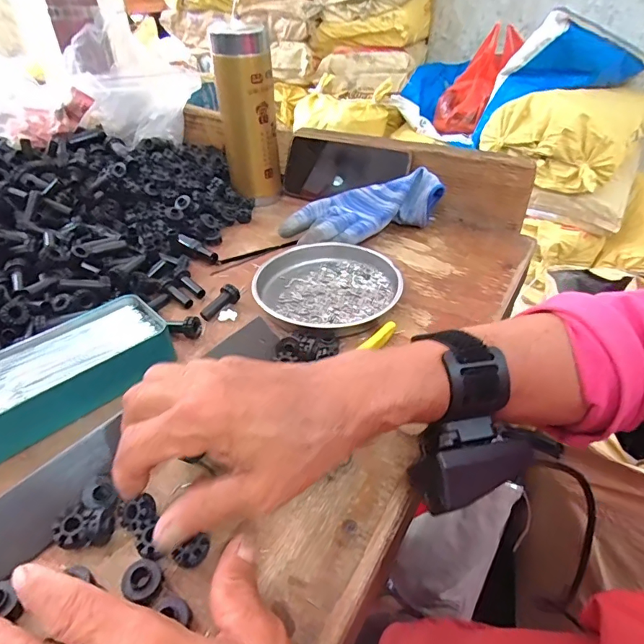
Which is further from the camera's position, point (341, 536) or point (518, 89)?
point (518, 89)

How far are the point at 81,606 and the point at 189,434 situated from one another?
77mm

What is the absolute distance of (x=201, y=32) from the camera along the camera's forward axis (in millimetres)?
2045

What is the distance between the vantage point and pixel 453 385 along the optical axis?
0.238 m

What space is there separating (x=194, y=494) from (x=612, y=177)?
5.219 ft

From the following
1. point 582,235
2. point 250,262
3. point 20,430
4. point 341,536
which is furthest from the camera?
point 582,235

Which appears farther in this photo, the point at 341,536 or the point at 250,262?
the point at 250,262

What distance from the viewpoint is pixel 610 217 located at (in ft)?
4.703

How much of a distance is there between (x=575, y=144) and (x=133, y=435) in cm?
152.3

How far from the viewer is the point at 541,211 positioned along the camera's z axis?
1.493 meters

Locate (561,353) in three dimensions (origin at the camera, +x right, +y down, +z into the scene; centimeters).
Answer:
(13.3, 1.7, 25.1)

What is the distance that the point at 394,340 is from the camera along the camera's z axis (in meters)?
0.370

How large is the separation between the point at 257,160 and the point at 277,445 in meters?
0.421

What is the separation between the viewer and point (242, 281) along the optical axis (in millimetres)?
442

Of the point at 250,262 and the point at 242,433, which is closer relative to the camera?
the point at 242,433

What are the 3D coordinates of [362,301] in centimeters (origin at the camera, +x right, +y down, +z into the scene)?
(3.7, -1.9, 40.9)

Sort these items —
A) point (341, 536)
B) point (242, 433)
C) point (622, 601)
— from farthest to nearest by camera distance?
point (622, 601) → point (341, 536) → point (242, 433)

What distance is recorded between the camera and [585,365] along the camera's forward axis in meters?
0.249

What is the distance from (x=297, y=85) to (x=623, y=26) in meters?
1.204

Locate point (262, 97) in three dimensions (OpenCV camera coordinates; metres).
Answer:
(-0.065, -0.245, 0.494)

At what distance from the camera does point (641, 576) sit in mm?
527

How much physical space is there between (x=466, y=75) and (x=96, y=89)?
1.445 m

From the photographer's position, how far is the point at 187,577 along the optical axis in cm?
23.3
